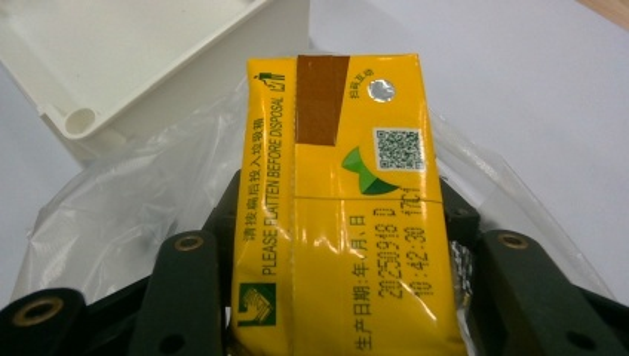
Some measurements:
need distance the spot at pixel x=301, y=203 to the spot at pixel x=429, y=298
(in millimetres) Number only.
33

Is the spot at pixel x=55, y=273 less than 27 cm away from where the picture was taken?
Yep.

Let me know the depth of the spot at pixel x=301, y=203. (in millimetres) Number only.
72

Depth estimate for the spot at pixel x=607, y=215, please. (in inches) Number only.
8.0

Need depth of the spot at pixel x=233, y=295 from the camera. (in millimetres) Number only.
67

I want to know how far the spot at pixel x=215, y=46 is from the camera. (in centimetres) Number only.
18.5

